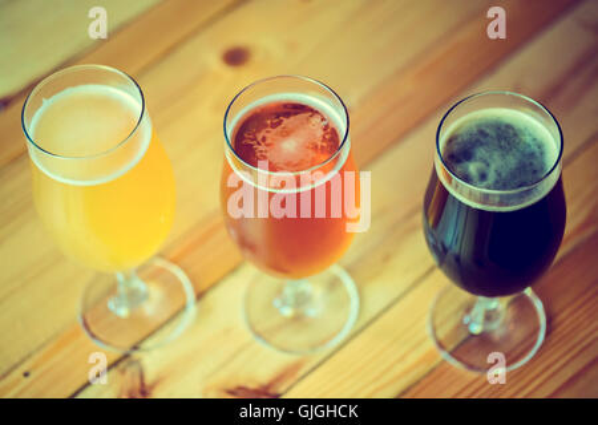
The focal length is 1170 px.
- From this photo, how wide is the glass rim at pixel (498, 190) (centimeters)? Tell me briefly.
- The glass rim at pixel (498, 190) is approximately 6.5 cm in width.
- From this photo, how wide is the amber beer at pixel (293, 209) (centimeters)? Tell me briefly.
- The amber beer at pixel (293, 209) is approximately 7.9 cm in width.
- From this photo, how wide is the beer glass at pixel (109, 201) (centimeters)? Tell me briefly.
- The beer glass at pixel (109, 201) is approximately 7.6 cm in width.
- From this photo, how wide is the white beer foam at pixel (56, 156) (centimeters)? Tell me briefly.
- The white beer foam at pixel (56, 156) is approximately 7.0 cm in width.
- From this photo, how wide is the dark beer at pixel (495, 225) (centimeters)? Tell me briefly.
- The dark beer at pixel (495, 225) is approximately 7.6 cm in width.
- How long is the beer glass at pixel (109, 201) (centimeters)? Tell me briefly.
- Judging from the image, the beer glass at pixel (109, 201) is about 16.3 cm long.
